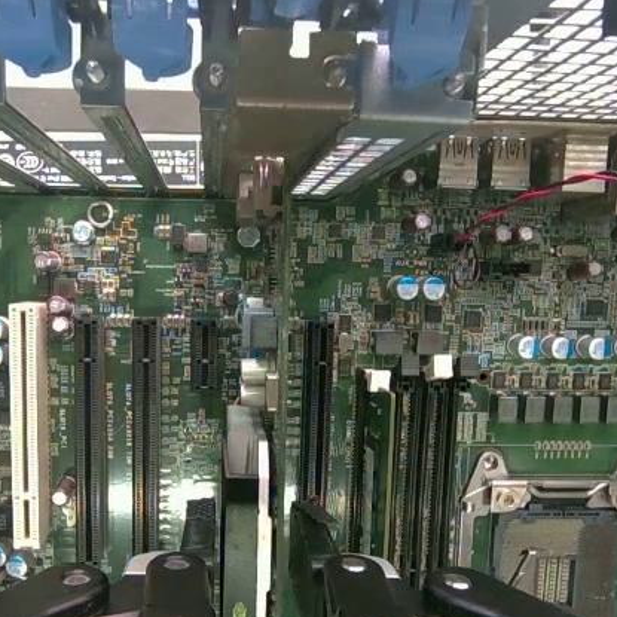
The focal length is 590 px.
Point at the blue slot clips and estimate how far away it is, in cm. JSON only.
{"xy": [155, 24], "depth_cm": 8.6}
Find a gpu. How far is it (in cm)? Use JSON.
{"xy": [244, 567], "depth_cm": 13.7}
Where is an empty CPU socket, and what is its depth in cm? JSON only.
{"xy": [564, 544], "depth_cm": 22.1}
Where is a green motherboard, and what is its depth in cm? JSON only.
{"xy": [185, 269], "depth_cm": 21.0}
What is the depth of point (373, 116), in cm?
10.1
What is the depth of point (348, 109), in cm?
9.6
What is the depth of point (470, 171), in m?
0.193
